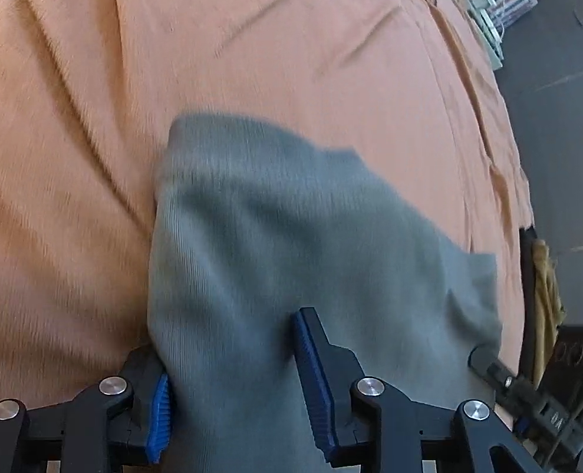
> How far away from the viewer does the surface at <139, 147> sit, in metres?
about 0.110 m
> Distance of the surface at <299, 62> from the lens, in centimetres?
about 18.2 cm
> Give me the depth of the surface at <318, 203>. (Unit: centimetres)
about 11.6 cm
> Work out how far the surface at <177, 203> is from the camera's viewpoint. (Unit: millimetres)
about 94 mm
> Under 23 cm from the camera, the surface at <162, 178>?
yes
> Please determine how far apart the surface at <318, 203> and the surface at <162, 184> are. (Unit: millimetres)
about 49 mm
